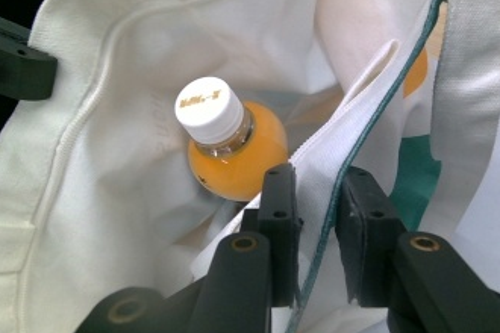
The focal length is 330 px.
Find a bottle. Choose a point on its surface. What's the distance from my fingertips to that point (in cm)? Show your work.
Where the fingertips would meet: at (313, 197), depth ≈ 11.2 cm
Bottle: at (228, 143), depth ≈ 16.8 cm
Ahead = object depth - fingertip depth = 16.8 - 11.2 = 5.6 cm
Right of the fingertips ≈ -3.9 cm
Down from the fingertips ≈ -2.4 cm
Total distance = √(ahead² + right² + down²) = √(5.6² + (-3.9)² + (-2.4)²) = 7.2 cm
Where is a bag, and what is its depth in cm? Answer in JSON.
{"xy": [103, 218], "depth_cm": 17.8}
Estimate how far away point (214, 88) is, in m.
0.15
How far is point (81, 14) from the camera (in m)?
0.14
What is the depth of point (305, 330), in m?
0.23
